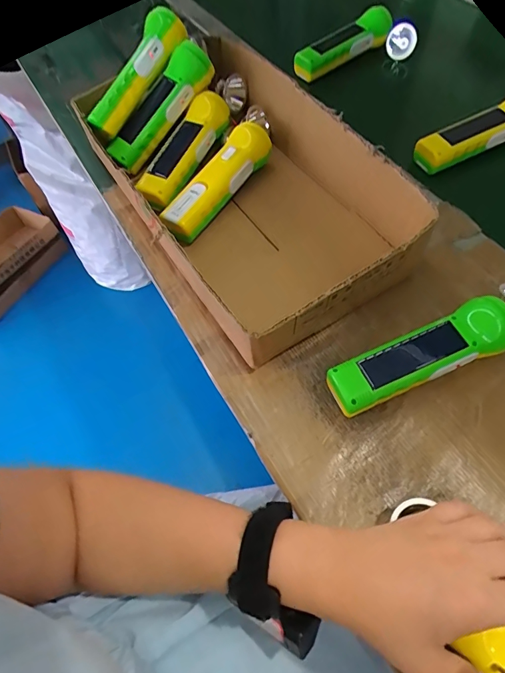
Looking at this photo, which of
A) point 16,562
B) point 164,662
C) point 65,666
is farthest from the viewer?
point 164,662

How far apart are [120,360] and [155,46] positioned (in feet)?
4.292

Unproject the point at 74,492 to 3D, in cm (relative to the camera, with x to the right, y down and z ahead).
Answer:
(-12.9, 11.3, 29.8)

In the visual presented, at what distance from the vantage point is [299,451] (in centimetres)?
34.6

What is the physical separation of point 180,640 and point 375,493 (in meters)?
0.185

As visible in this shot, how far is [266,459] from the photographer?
13.72 inches

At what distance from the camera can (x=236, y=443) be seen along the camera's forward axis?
166.2 centimetres

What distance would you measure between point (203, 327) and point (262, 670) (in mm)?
291

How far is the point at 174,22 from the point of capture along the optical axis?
48.7 cm

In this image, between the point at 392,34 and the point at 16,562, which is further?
the point at 392,34

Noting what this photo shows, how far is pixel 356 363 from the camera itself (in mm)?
349

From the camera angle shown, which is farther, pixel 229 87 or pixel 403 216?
pixel 229 87

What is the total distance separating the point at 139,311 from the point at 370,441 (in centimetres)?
118.8

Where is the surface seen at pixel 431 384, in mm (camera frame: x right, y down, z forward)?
(160, 43, 364)

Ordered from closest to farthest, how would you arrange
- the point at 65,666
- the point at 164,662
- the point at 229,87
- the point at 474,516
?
1. the point at 65,666
2. the point at 474,516
3. the point at 164,662
4. the point at 229,87

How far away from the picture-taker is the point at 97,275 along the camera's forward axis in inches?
51.61

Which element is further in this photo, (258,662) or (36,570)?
(258,662)

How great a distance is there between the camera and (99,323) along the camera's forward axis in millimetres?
1538

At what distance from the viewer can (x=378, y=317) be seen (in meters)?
0.409

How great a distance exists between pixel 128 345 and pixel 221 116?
3.921ft

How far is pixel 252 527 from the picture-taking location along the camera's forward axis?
280 millimetres

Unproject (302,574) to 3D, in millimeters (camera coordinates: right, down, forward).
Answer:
(31, 145, 250)

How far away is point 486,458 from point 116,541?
299mm
